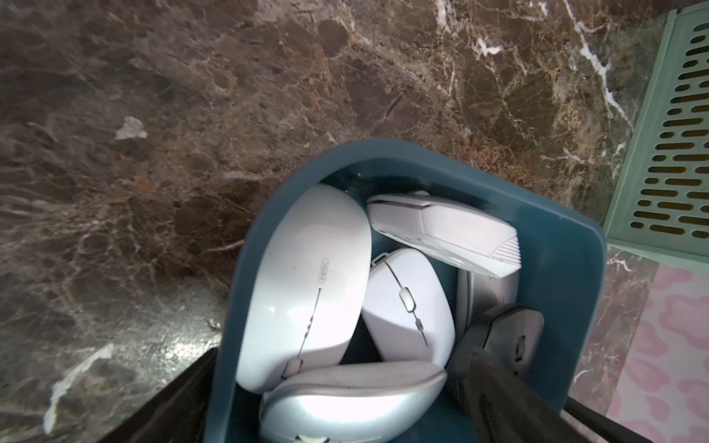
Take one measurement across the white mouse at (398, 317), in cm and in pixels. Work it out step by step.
Actual size ~ 5.2 cm
Edges: (368, 330), (446, 297)
Size in the image = sqrt((446 - 368)**2 + (330 - 297)**2) = 85 px
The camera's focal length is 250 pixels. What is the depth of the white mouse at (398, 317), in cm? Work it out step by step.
Depth = focal length * actual size / size in the image = 250 * 5.2 / 85 = 15.3 cm
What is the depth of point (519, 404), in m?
0.070
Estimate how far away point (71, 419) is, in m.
0.109
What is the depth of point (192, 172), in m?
0.113
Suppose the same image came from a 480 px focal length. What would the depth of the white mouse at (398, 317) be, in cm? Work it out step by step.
Depth = focal length * actual size / size in the image = 480 * 5.2 / 85 = 29.4 cm
